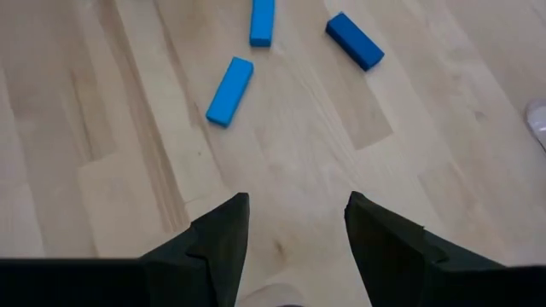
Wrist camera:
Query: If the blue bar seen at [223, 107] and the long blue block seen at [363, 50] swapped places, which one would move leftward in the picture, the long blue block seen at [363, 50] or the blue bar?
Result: The long blue block
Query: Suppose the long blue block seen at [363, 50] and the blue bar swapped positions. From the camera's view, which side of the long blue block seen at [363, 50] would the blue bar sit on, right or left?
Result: Right
